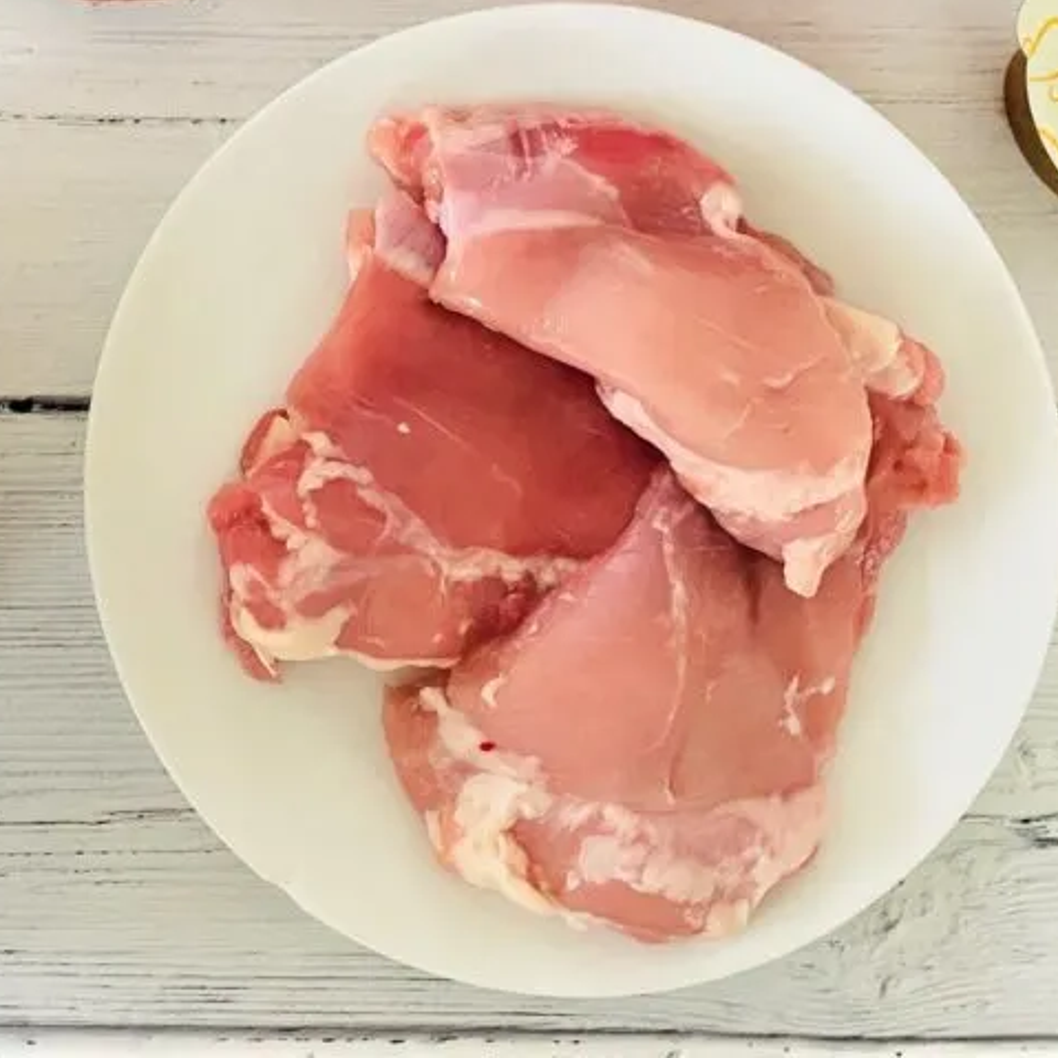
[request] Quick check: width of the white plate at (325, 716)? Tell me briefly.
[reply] Roughly 196 millimetres.
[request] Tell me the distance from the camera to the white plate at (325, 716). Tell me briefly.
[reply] I'd estimate 520 millimetres.
